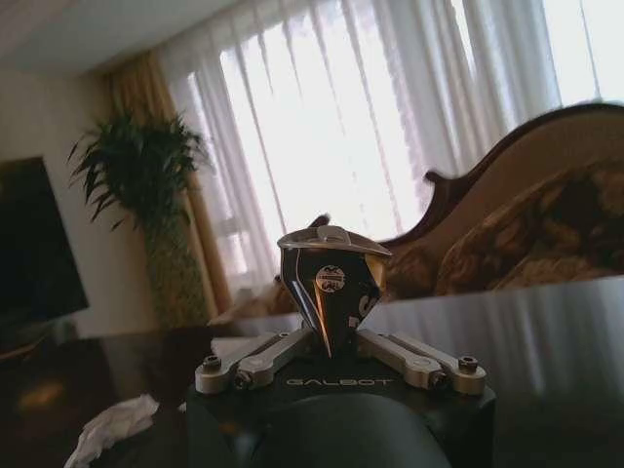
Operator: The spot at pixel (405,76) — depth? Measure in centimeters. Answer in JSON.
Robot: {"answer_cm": 219.4}
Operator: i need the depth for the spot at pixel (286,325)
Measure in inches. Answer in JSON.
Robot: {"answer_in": 21.9}
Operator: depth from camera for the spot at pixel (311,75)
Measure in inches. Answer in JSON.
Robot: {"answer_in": 94.4}
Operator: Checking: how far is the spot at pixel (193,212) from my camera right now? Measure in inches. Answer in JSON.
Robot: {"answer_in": 110.8}
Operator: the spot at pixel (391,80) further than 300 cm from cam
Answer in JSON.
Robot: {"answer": false}
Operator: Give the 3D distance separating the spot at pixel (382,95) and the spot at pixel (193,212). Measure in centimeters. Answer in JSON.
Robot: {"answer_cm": 155.0}
